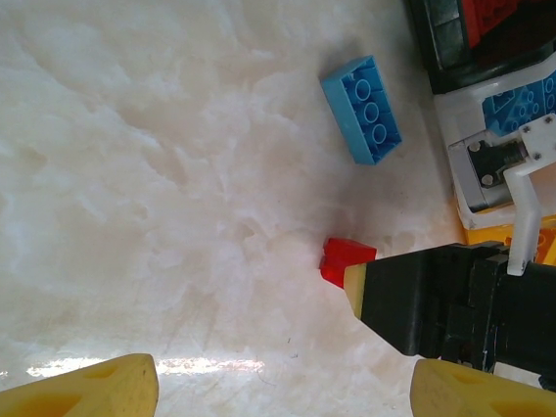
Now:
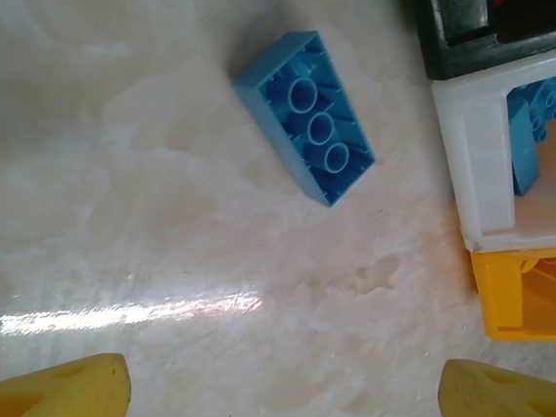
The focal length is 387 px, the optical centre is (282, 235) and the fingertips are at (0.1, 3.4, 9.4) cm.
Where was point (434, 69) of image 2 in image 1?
[435, 87]
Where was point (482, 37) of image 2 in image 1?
[463, 67]
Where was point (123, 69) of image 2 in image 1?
[267, 65]
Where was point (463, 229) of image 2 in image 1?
[461, 211]
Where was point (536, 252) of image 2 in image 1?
[514, 225]
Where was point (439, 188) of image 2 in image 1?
[442, 185]
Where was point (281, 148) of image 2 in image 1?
[346, 124]
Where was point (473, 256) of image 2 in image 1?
[469, 234]
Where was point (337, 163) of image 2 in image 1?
[379, 137]
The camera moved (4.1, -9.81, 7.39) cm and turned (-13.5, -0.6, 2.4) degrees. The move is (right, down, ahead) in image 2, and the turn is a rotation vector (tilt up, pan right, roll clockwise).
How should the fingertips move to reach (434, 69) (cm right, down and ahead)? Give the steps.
In image 1: (435, 87)
Lens distortion: small
Corrected for the turn = (435, 87) rotated by (13.5, 0.6, -2.4) degrees = (451, -39)
Parallax in y = -39 − 69 = -108 px
Pixels from centre = -39 − 235 = -274 px
Depth = (focal length × move down − pixels from centre × move ahead) ÷ parallax = (387 × (-9.81) − (-274) × 7.39) ÷ (-108) = (-3796.47 − (-2024.86)) ÷ (-108) = -1771.61 ÷ (-108) = 16.4 cm
Right of the camera ≈ 6.6 cm
Down from the camera ≈ -7.2 cm
Offset = (right, down, depth) − fingertips = (6.6, -7.2, 16.4) − (0.1, 3.4, 9.4) = (6.5, -10.6, 7.0) cm
Would the fingertips close on that exact spot? no
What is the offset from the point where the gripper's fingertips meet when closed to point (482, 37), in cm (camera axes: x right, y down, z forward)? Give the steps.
In image 1: (463, 67)
Lens distortion: small
Corrected for the turn = (463, 67) rotated by (13.5, 0.6, -2.4) degrees = (485, -67)
Parallax in y = -67 − 37 = -104 px
Pixels from centre = -67 − 235 = -302 px
Depth = (focal length × move down − pixels from centre × move ahead) ÷ parallax = (387 × (-9.81) − (-302) × 7.39) ÷ (-104) = (-3796.47 − (-2231.78)) ÷ (-104) = -1564.69 ÷ (-104) = 15.0 cm
Right of the camera = (x − centre x) × depth ÷ focal length = (482 − 282) × 15.0 ÷ 387 = 7.8 cm
Down from the camera = (y − centre y) × depth ÷ focal length = (37 − 235) × 15.0 ÷ 387 = -7.7 cm
Offset = (right, down, depth) − fingertips = (7.8, -7.7, 15.0) − (0.1, 3.4, 9.4) = (7.7, -11.1, 5.6) cm
Would the fingertips close on that exact spot? no
